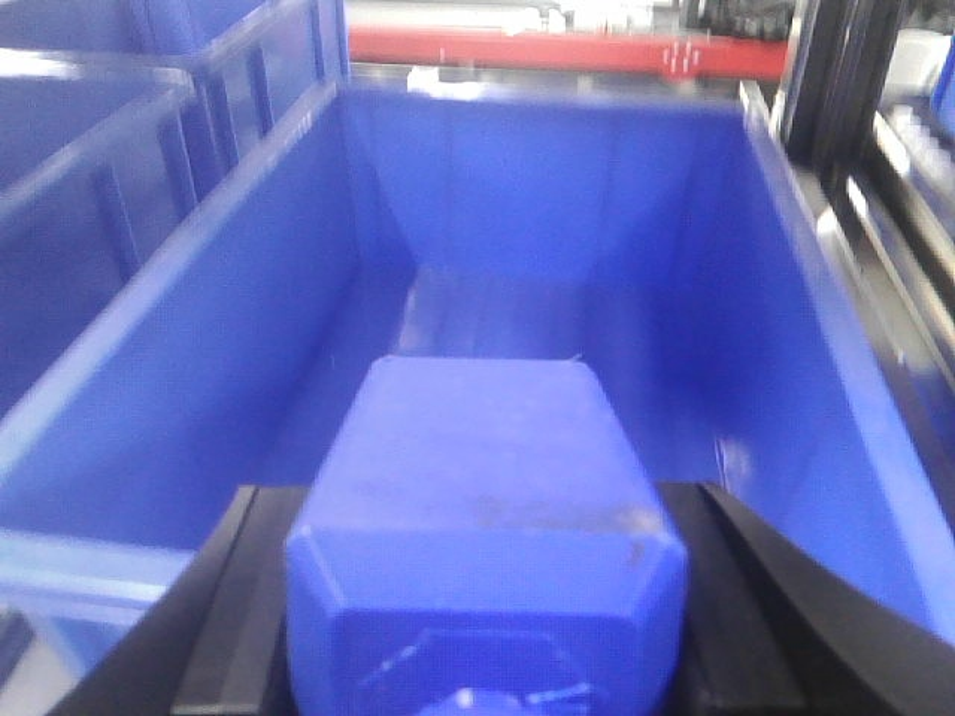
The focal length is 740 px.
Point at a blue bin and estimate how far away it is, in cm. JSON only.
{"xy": [631, 239], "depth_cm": 64.7}
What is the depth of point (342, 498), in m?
0.076
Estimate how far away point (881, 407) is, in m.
0.311
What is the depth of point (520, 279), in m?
0.681
